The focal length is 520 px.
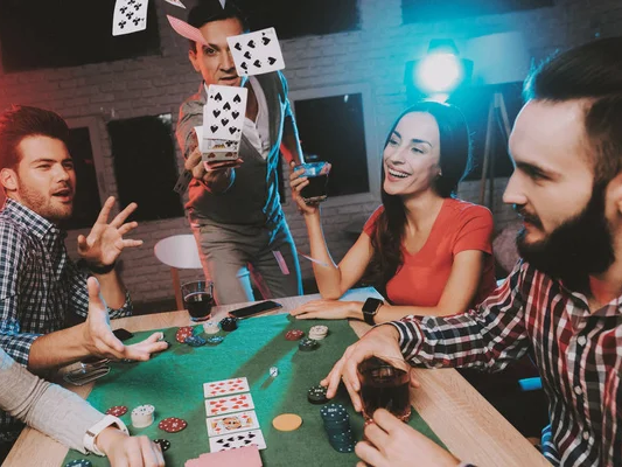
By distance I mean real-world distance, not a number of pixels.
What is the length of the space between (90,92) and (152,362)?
4070 millimetres

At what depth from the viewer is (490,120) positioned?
15.8 ft

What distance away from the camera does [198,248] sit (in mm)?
2812

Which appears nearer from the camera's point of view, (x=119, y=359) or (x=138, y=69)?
(x=119, y=359)

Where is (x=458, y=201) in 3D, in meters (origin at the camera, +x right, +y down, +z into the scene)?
(0.61, -0.13, 2.20)

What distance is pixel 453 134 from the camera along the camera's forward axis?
84.3 inches

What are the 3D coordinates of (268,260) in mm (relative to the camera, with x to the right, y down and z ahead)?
(-235, 153, 2922)

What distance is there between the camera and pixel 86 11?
470cm

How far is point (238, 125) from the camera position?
7.34 feet

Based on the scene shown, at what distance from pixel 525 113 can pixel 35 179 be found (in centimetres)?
170

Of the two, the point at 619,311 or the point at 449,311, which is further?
the point at 449,311

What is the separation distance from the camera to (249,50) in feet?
7.31

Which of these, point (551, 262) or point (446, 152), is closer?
point (551, 262)

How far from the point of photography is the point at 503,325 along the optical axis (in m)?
1.48

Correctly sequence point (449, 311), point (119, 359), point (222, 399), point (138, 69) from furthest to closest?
point (138, 69)
point (449, 311)
point (119, 359)
point (222, 399)

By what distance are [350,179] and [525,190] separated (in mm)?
4132

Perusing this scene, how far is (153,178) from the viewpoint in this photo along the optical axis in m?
5.08

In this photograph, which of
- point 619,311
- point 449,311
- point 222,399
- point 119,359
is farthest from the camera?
point 449,311

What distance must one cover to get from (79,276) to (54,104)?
3.37m

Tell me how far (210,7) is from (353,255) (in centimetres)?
130

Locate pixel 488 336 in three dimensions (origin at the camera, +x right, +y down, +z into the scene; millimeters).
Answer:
(504, 294, 1506)

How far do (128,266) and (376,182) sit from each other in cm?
262

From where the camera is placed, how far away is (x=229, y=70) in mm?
2488
